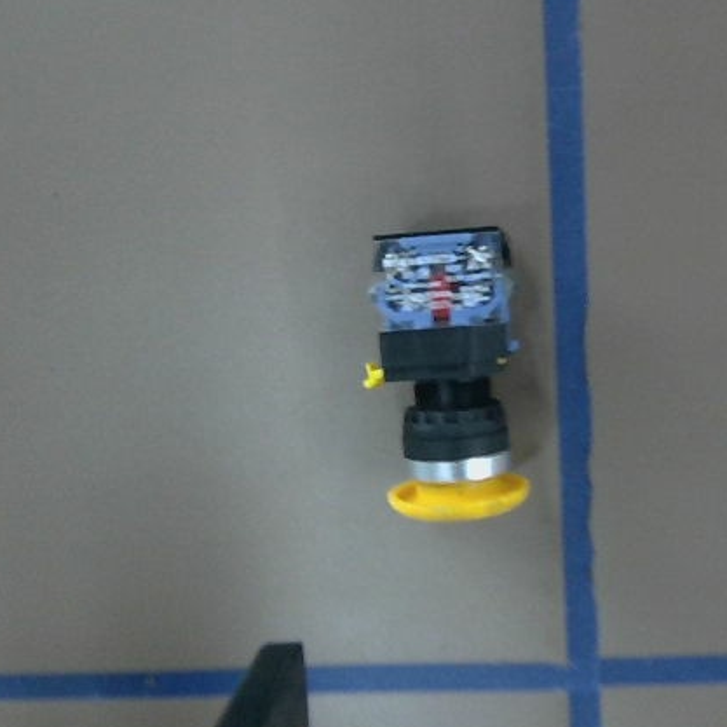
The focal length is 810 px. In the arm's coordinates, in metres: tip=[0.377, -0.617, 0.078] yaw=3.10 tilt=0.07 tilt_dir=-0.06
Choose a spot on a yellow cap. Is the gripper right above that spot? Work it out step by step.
Yellow cap: at (419, 501)
Going straight down, the gripper lands at: (547, 532)
Error right in the image ≈ -0.034 m
Error up in the image ≈ 0.017 m
Image right, in the arm's axes = (cos(yaw), sin(yaw)) = (cos(3.10), sin(3.10)) = (-0.999, 0.042)
Image up, in the arm's axes = (-sin(yaw), cos(yaw)) = (-0.042, -0.999)
Move = error right × image right + error up × image up = -0.034 × (-0.999, 0.042) + 0.017 × (-0.042, -0.999) = (0.033, -0.018) m
New position = tip + move = (0.377, -0.617) + (0.033, -0.018) = (0.410, -0.635) m
Distance to move = √(0.033² + (-0.018)²) = 0.038 m
Lined up (within 0.02 m)? 0.038 ≥ 0.02, so no
